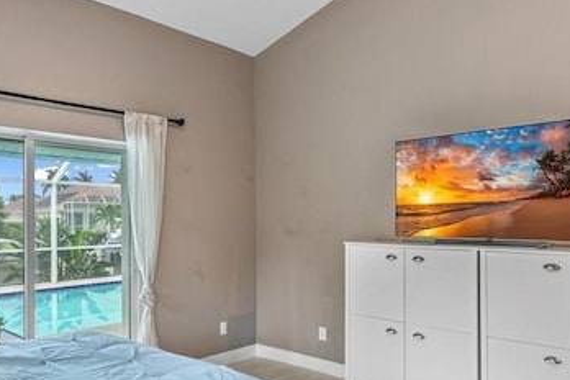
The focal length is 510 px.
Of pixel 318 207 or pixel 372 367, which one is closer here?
pixel 372 367

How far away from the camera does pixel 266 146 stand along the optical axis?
4.77 meters

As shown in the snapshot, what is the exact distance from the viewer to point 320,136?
4416 mm

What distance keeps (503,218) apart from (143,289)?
98.3 inches

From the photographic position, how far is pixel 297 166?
4.55 m

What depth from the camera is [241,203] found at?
4694mm

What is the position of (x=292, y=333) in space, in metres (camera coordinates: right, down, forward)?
(0.05, 1.27, 4.53)

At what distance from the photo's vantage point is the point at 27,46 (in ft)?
10.5

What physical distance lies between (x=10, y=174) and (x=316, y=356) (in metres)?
2.85

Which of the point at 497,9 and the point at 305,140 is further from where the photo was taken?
the point at 305,140

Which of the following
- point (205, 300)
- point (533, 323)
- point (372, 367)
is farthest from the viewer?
point (205, 300)

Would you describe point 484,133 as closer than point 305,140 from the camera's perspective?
Yes

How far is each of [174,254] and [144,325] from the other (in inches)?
24.6

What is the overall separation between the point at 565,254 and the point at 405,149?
1178 mm

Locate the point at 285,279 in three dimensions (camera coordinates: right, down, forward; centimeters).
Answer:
(-1, 81, 460)

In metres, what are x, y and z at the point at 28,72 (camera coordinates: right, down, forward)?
(-1.71, -0.78, 3.20)

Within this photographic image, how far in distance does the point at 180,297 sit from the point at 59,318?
101 cm

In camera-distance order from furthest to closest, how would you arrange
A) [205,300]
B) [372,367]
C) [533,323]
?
[205,300] → [372,367] → [533,323]

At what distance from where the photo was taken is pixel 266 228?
475 centimetres

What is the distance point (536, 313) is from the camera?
303 cm

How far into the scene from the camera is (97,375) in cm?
176

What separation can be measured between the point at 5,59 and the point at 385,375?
328cm

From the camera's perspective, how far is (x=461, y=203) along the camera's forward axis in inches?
138
